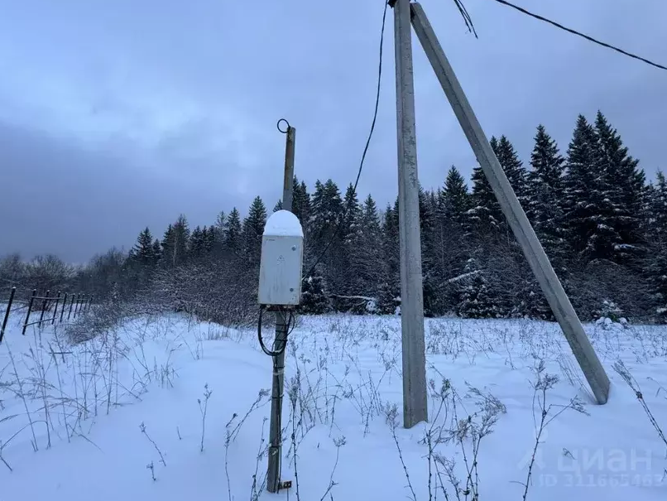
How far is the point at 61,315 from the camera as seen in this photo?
16.8 metres

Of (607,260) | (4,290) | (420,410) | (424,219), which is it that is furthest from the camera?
(4,290)

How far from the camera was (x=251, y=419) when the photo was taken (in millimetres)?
3066

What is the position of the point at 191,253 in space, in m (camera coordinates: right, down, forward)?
(-15.64, 0.28, 39.89)

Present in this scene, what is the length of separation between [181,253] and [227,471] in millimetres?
45155

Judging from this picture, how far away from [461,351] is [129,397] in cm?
499

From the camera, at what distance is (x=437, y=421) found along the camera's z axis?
3120 millimetres

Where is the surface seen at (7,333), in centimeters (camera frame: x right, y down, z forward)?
(-1099, 277, 1232)

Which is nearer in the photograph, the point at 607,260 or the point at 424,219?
the point at 607,260

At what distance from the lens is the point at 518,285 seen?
19194 millimetres

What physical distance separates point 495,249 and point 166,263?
30.6m

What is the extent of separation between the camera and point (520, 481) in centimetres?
232

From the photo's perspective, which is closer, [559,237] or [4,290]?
[559,237]

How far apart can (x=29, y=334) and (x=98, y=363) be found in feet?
39.8

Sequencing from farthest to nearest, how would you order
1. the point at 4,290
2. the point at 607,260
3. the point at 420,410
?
the point at 4,290
the point at 607,260
the point at 420,410

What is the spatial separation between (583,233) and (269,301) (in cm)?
2502

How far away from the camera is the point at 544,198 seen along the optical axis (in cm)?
2206

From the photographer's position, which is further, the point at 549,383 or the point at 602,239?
the point at 602,239

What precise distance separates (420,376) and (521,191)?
23.4m

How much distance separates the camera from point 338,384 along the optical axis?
13.5ft

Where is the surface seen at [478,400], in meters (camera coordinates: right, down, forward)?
(1.36, 1.39, 3.49)

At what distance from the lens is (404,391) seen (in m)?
3.09

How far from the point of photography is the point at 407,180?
327 cm
